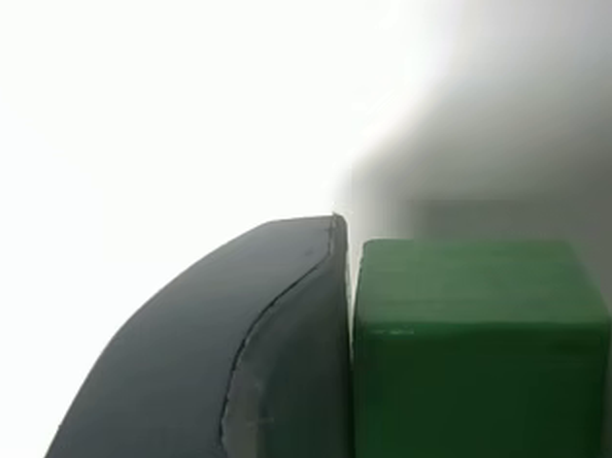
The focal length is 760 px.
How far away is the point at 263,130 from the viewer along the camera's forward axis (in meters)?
0.194

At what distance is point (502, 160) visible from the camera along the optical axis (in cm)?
19.1

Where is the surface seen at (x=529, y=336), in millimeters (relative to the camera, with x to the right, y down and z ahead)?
(33, 16, 108)

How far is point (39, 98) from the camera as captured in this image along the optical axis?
0.641 feet

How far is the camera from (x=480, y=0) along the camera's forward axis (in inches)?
7.06

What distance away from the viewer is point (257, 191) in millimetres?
199

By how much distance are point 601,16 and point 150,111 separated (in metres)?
0.111

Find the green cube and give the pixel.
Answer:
[478, 375]

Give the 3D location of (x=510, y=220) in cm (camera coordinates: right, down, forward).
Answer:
(5.3, -0.2, 19.7)

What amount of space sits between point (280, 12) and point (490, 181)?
6.6 centimetres

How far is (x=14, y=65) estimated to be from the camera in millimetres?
193

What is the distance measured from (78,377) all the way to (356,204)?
3.80 inches

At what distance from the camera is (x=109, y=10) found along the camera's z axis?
18.7cm

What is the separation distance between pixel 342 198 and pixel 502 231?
0.043 meters

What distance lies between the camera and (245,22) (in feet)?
0.608
